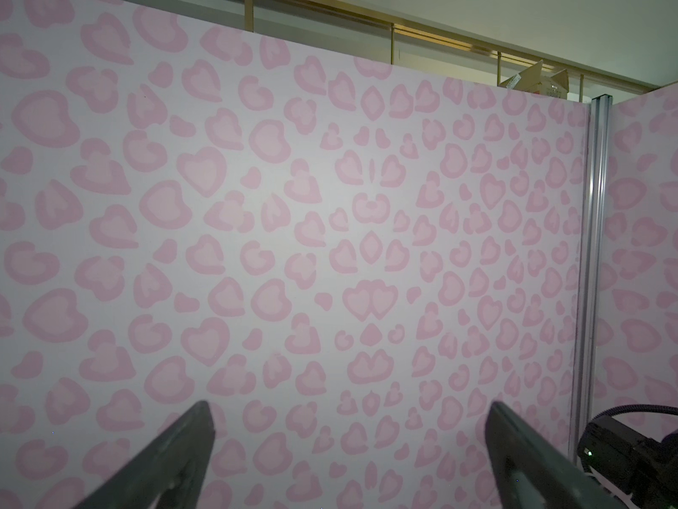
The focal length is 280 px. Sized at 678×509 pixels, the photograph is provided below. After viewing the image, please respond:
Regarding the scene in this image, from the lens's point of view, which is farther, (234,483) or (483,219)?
(483,219)

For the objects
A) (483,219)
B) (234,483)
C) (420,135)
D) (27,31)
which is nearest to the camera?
(27,31)

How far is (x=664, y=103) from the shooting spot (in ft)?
1.964

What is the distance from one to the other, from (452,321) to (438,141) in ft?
1.215

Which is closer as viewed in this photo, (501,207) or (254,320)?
(254,320)

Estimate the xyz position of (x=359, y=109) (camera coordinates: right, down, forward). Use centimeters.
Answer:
(4.0, -26.1, 54.9)

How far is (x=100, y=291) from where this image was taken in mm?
435

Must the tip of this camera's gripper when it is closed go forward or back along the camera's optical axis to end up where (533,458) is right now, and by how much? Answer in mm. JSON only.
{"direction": "back", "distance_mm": 25}

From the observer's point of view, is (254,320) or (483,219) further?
(483,219)

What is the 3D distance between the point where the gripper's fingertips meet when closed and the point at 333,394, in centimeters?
50.6

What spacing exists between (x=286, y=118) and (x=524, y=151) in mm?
560

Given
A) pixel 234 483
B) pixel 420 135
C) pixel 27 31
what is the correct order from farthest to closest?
1. pixel 420 135
2. pixel 234 483
3. pixel 27 31

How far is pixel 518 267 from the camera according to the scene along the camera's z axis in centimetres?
68.0

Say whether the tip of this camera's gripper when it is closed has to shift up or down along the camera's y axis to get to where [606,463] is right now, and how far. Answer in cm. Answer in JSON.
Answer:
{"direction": "down", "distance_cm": 20.9}

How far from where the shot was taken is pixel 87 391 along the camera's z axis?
1.427ft

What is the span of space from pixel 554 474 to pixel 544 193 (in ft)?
2.621

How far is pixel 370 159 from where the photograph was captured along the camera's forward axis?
562mm

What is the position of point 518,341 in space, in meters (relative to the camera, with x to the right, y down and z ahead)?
(0.442, 0.201, 0.688)

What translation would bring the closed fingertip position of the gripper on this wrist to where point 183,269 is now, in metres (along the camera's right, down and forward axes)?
(-0.253, -0.029, 0.376)

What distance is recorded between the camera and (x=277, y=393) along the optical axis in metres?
0.524

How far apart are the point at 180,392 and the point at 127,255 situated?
221mm

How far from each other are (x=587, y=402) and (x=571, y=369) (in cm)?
8.4

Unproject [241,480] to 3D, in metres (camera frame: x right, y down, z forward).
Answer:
(-0.172, 0.374, 0.509)

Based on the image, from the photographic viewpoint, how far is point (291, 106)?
1.672 ft

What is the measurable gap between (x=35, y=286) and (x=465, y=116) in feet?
2.632

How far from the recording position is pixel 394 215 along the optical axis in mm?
583

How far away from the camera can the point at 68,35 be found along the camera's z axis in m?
0.407
